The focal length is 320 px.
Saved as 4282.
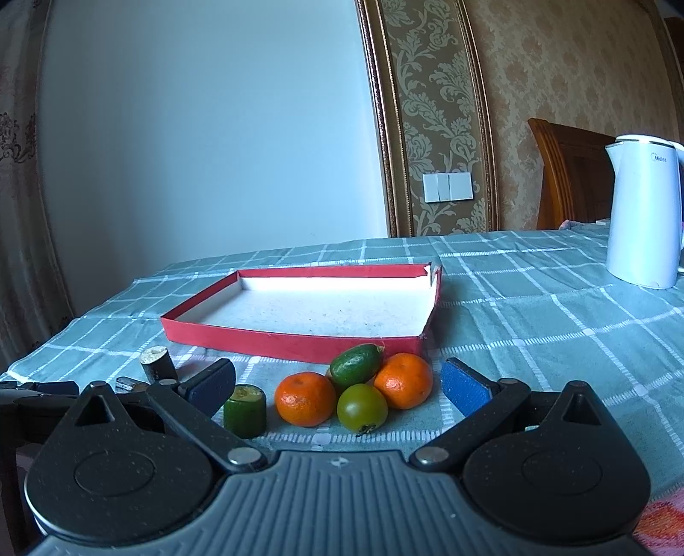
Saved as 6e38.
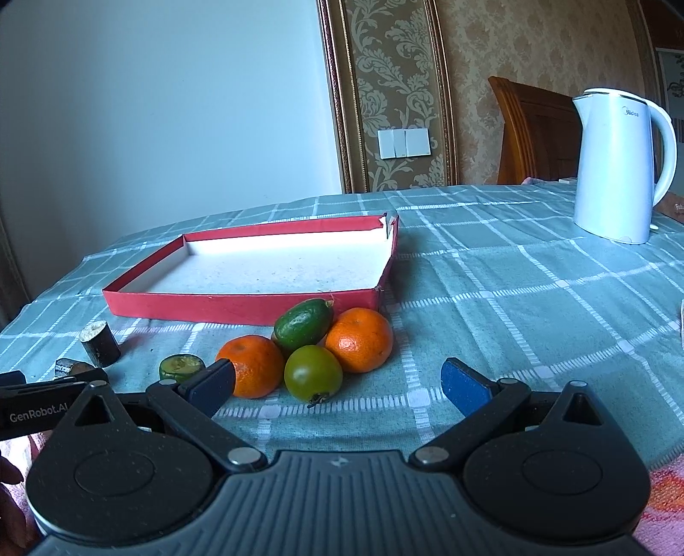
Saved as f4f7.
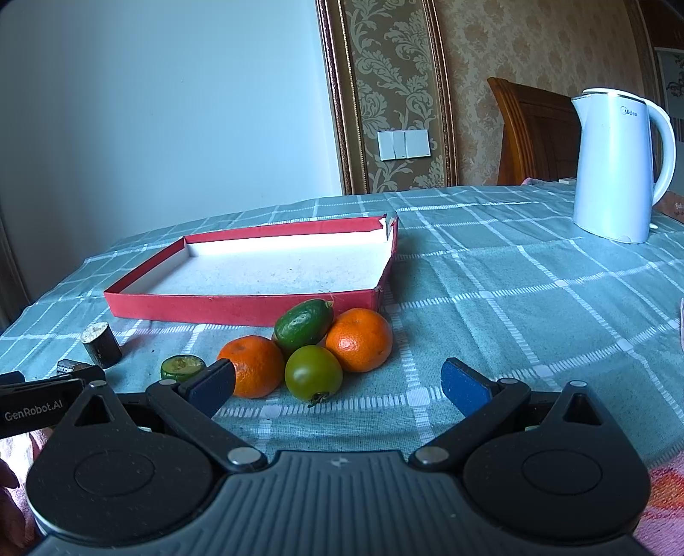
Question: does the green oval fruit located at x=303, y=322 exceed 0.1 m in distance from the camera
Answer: yes

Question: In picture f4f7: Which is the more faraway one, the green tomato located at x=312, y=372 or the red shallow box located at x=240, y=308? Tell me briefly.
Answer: The red shallow box sits farther back.

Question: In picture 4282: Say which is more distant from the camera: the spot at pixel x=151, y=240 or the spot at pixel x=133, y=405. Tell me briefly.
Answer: It's the spot at pixel x=151, y=240.

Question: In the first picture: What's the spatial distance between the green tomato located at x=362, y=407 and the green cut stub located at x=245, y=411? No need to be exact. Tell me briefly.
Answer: My estimate is 0.09 m.

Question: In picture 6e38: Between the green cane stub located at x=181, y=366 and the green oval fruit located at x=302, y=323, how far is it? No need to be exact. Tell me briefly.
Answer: My estimate is 0.09 m.

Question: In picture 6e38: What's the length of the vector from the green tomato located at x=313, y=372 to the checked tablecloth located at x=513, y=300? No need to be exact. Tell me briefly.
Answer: approx 0.19 m

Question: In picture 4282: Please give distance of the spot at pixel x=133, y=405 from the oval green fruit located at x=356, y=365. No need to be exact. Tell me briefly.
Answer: It comes to 0.17 m.

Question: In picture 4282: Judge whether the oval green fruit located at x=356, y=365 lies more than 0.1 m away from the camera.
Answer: yes

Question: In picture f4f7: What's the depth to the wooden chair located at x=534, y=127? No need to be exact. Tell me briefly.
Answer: The camera is 0.96 m from the wooden chair located at x=534, y=127.

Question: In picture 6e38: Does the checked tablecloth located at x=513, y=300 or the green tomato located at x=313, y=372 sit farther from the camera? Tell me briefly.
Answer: I think the checked tablecloth.

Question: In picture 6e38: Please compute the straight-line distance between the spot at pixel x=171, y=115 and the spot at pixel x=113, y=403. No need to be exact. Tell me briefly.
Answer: About 0.99 m, straight-line.

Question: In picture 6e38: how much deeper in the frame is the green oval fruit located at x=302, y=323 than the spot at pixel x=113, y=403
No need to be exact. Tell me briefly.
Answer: The green oval fruit located at x=302, y=323 sits 0.14 m further back.

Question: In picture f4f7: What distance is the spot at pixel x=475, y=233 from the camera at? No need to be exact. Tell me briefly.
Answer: The camera is 0.42 m from the spot at pixel x=475, y=233.

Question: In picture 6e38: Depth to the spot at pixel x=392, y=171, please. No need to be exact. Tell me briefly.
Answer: About 0.94 m from the camera.

